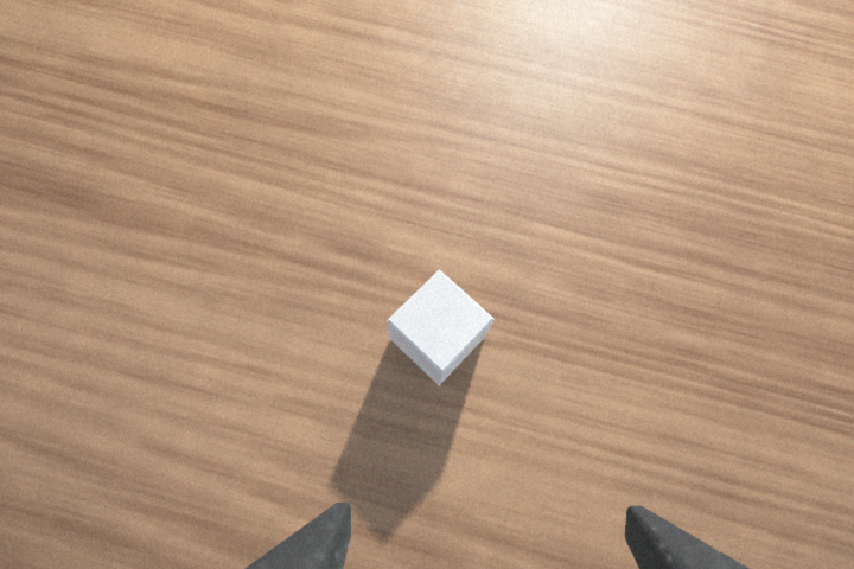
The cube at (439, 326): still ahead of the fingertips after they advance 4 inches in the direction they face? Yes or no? Yes.
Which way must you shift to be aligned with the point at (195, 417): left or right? Left.
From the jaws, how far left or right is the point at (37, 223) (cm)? 24.8 centimetres to the left.
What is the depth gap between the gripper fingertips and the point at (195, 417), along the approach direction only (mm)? Approximately 169 millimetres.
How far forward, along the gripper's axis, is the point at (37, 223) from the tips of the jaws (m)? Approximately 0.221 metres.
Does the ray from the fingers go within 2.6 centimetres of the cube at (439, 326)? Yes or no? Yes.
